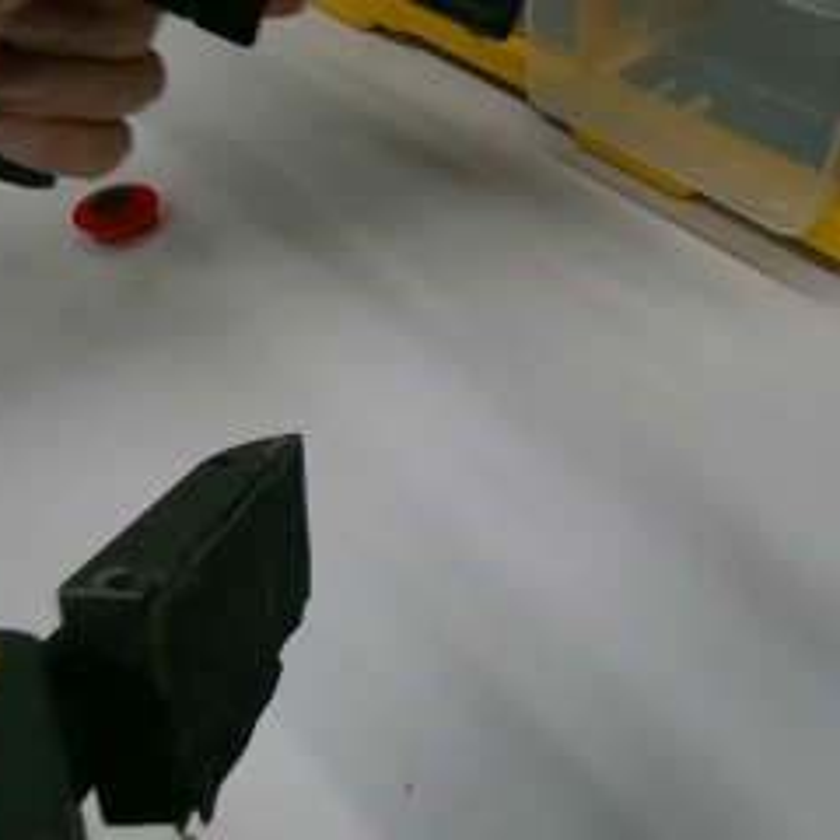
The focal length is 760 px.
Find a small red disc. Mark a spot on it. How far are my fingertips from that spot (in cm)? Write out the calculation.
Where the fingertips would meet: pixel (580, 464), depth: about 11.2 cm
Small red disc: pixel (117, 215), depth: about 27.0 cm
Forward = object depth - fingertip depth = 27.0 - 11.2 = 15.8 cm
Right of the fingertips: about -15.3 cm
Down from the fingertips: about -8.0 cm
Total distance = sqrt(forward^2 + right^2 + down^2) = sqrt(15.8^2 + (-15.3)^2 + (-8.0)^2) = 23.4 cm
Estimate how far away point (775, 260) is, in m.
0.256
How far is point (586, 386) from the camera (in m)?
0.223
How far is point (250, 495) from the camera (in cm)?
8.2
